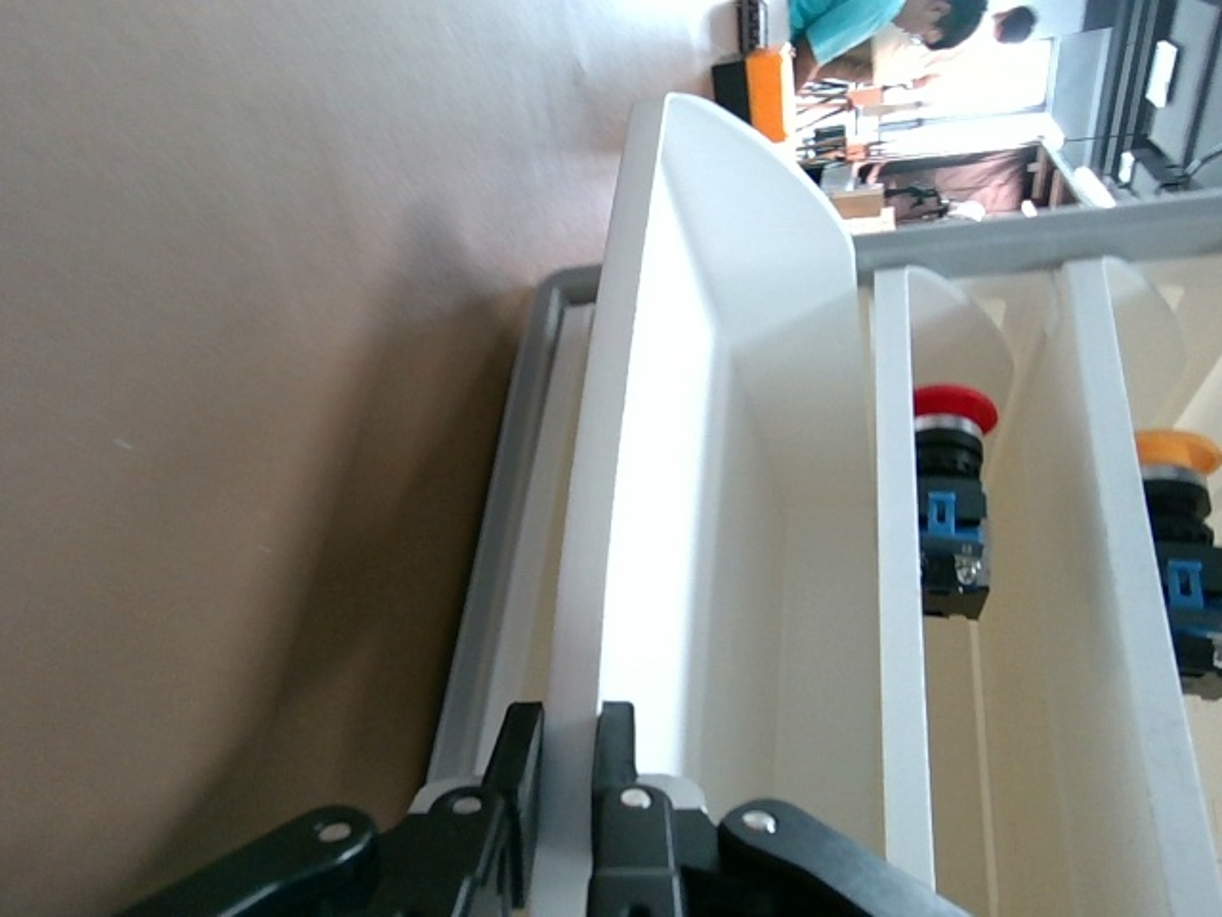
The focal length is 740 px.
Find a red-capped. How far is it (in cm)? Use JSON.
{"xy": [936, 400], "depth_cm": 26.1}
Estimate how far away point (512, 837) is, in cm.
12.3
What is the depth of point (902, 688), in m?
0.216
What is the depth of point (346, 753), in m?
0.218
